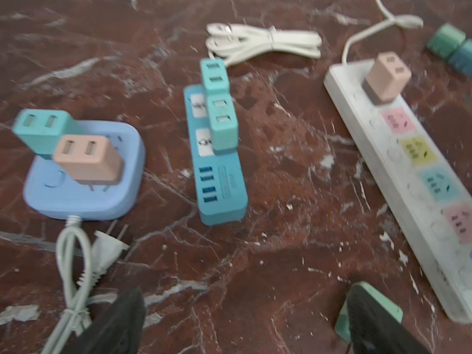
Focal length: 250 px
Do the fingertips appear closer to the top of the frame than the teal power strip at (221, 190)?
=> no
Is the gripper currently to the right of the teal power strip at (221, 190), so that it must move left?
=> yes
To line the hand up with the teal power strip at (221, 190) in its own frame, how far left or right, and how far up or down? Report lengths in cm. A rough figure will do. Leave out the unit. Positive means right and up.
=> (-2, -5)
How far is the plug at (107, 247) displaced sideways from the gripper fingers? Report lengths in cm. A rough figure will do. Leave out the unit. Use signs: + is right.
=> -13
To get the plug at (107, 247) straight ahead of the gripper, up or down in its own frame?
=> down
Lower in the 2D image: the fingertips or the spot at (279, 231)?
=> the fingertips
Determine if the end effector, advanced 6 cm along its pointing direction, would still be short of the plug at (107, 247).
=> yes
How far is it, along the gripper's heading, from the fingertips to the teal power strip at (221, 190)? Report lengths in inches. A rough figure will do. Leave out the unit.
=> 6
